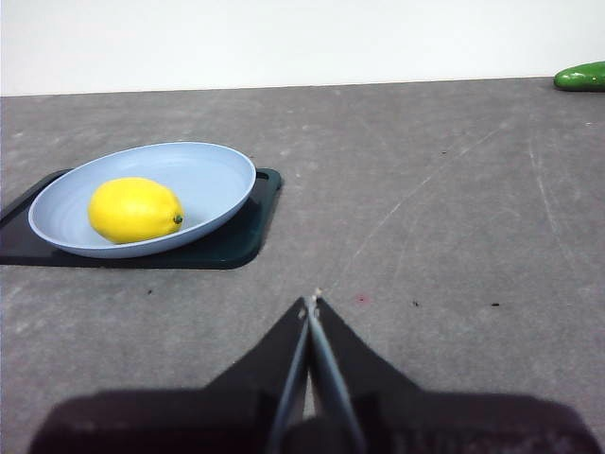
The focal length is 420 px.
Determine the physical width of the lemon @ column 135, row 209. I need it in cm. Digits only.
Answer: 7.0
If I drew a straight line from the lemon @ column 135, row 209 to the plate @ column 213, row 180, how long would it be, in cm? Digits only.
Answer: 12.3
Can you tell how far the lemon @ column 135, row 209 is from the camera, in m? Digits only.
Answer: 0.326
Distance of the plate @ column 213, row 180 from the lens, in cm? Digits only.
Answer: 43.9
